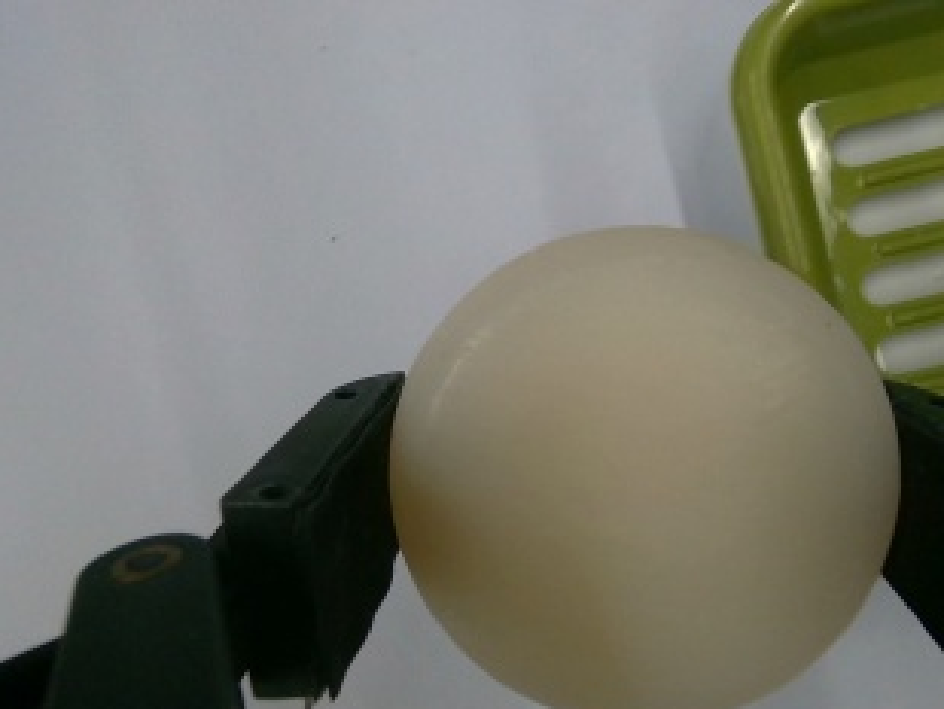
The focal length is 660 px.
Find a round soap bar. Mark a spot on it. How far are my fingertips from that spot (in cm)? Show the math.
Where the fingertips would meet: at (617, 403), depth ≈ 11.2 cm
Round soap bar: at (644, 445), depth ≈ 7.4 cm
Ahead = object depth − fingertip depth = 7.4 − 11.2 = -3.8 cm
Right of the fingertips ≈ 0.0 cm
Down from the fingertips ≈ 0.3 cm
Total distance = √(ahead² + right² + down²) = √((-3.8)² + 0.0² + 0.3²) = 3.8 cm
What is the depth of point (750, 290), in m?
0.076
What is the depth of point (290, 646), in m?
0.067
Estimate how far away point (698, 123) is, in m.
0.171
